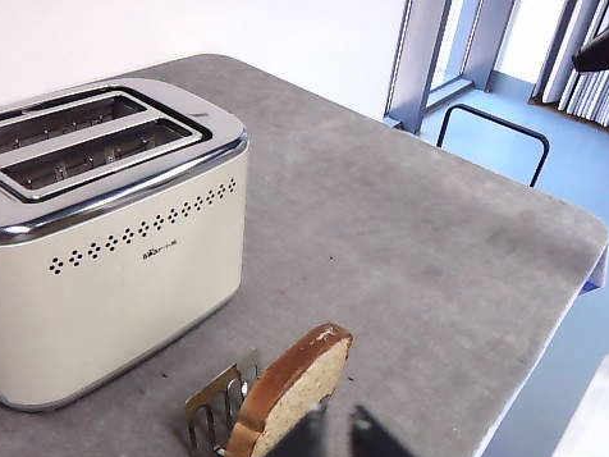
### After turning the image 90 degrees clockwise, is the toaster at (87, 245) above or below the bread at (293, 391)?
above

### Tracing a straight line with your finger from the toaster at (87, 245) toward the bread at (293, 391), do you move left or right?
right

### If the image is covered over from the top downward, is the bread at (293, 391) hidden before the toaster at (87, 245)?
no

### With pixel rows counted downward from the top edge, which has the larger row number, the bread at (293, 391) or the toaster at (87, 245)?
the bread

